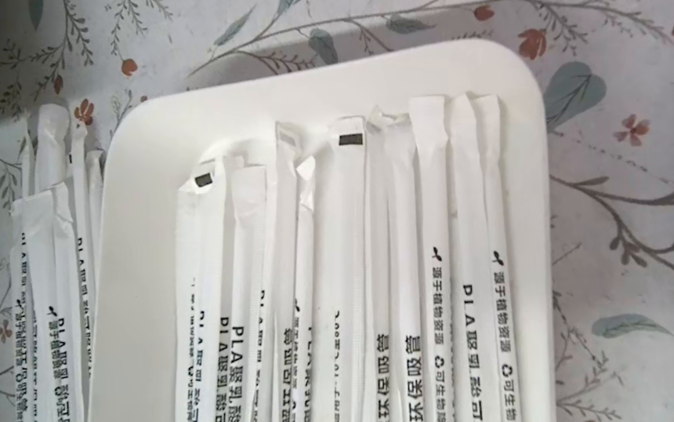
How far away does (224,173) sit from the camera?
0.814 feet

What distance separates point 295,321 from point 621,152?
143mm

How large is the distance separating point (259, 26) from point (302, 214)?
0.312 ft

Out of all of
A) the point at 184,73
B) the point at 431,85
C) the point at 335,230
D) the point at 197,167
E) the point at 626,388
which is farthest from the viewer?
the point at 184,73

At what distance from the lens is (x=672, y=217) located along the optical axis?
0.540 ft

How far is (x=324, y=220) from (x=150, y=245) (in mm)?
84

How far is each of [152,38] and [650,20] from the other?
248mm

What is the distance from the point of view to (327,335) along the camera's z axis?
0.733ft

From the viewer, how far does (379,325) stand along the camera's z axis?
0.691 feet

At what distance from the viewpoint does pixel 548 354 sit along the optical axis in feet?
0.581

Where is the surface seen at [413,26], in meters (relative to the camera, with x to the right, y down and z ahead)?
(0.034, -0.074, 0.223)

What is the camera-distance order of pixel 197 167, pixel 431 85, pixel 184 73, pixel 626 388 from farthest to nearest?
pixel 184 73, pixel 197 167, pixel 431 85, pixel 626 388

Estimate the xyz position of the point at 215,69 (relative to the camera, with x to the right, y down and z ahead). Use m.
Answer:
(-0.059, -0.067, 0.278)

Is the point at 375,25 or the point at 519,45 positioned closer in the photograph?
the point at 519,45

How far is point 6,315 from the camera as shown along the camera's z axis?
34.1cm

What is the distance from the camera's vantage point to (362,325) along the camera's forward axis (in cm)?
21.7

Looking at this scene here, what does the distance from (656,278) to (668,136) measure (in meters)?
0.046

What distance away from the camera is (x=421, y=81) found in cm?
19.4

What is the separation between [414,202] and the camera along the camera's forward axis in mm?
210

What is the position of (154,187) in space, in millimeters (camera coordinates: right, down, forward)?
(-81, -10, 258)

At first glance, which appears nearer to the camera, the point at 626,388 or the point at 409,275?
the point at 626,388

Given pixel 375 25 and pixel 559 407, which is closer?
pixel 559 407

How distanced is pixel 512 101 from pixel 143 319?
0.600 feet
